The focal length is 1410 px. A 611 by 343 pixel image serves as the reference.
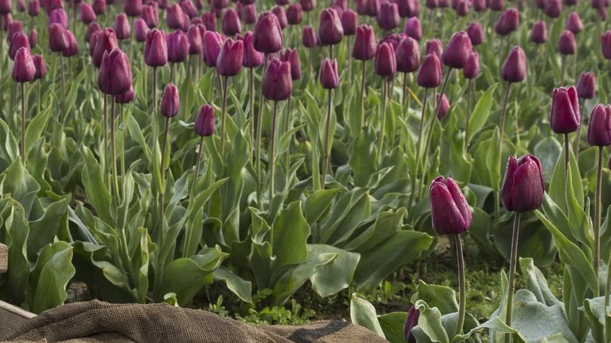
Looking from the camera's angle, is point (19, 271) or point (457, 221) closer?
point (457, 221)

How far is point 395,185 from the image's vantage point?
19.7 feet

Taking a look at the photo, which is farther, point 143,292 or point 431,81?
point 431,81

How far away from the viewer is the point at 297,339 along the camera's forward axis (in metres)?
3.62

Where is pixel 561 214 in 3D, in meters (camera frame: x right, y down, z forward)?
(0.81, 0.14, 4.49)

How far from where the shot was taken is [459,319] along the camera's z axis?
3.81 m

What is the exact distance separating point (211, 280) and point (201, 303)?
0.43 m

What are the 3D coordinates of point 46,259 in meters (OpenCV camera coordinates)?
(-0.86, 0.29, 4.67)

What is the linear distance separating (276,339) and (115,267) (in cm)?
143

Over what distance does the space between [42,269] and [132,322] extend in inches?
52.1

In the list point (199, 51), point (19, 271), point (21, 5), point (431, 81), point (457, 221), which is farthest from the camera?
point (21, 5)

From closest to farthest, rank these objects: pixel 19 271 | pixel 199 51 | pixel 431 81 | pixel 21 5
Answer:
pixel 19 271, pixel 431 81, pixel 199 51, pixel 21 5

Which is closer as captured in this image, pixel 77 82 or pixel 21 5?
pixel 77 82

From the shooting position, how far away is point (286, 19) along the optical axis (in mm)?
8104

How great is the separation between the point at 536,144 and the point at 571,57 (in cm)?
480

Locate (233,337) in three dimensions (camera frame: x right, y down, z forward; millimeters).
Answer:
(-173, 401, 3408)

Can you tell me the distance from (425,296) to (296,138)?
276cm

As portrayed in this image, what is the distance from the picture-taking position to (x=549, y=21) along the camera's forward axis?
1291 centimetres

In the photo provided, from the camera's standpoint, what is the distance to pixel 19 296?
4.82 meters

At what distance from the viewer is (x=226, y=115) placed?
5.78m

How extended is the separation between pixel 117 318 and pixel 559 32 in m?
9.58

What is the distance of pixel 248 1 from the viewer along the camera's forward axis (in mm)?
8680

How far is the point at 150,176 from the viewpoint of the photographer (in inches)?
224
